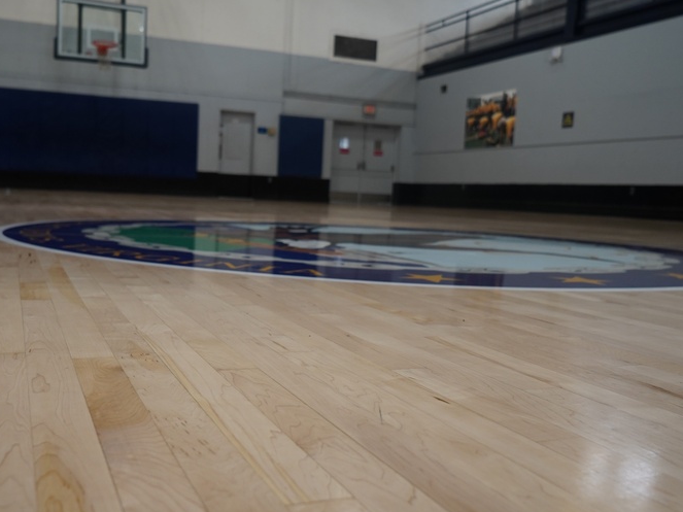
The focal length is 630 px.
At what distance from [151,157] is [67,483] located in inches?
474

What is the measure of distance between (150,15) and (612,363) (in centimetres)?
1203

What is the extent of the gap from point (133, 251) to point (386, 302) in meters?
1.56

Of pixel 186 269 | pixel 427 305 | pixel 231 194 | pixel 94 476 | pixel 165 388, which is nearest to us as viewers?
pixel 94 476

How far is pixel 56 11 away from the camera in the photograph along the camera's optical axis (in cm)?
1099

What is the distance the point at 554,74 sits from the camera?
10.7m

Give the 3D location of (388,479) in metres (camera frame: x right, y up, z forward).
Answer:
(0.06, -0.29, 0.85)

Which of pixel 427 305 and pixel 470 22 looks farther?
pixel 470 22

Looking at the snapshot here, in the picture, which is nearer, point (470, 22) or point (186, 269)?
point (186, 269)

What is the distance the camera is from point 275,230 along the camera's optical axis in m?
5.02

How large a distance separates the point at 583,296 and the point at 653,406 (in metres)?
1.31

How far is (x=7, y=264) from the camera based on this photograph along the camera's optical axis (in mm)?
2488

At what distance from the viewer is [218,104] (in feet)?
41.0

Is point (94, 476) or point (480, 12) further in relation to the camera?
point (480, 12)

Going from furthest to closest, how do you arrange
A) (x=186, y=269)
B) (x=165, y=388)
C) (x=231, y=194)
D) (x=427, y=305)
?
(x=231, y=194) → (x=186, y=269) → (x=427, y=305) → (x=165, y=388)

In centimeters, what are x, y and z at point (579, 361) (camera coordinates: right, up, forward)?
(55, -24, 153)

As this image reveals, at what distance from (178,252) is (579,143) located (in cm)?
877

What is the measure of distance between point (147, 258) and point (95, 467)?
86.3 inches

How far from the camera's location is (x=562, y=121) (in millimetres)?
10644

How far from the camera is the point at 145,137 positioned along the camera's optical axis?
1202 cm

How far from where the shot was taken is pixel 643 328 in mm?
1941

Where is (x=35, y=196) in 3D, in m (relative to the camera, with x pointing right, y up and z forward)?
(-4.61, 0.90, 9.10)

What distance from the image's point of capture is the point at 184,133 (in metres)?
12.3
